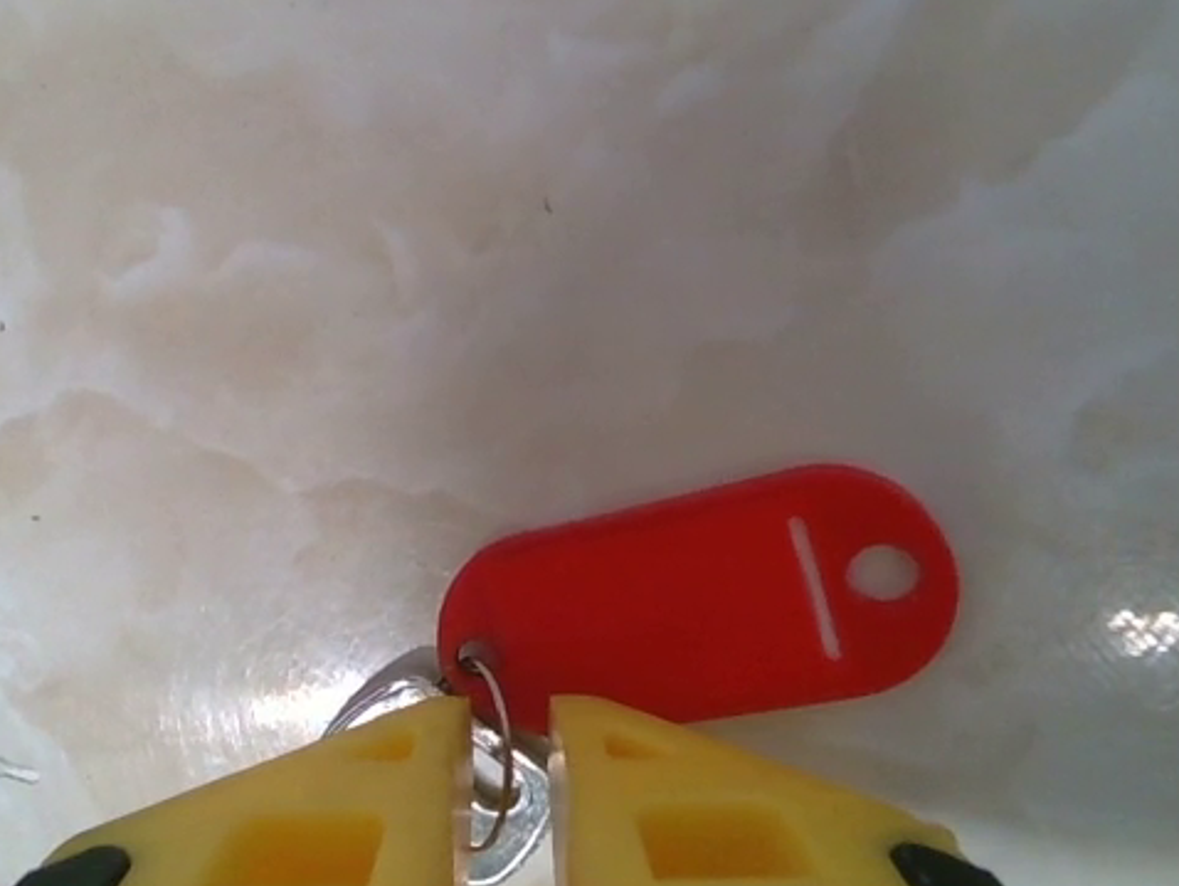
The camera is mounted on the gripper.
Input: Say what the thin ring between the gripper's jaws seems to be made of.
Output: Shiny metal
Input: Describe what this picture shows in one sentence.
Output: A yellow two-jawed gripper is positioned over a metal ring attached to a red key tag, with shiny metal pieces beneath it, on a glossy marbled surface.
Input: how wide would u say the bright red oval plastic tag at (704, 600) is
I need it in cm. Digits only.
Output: 2.1
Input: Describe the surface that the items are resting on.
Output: Glossy, marble-patterned, cream and grey surface
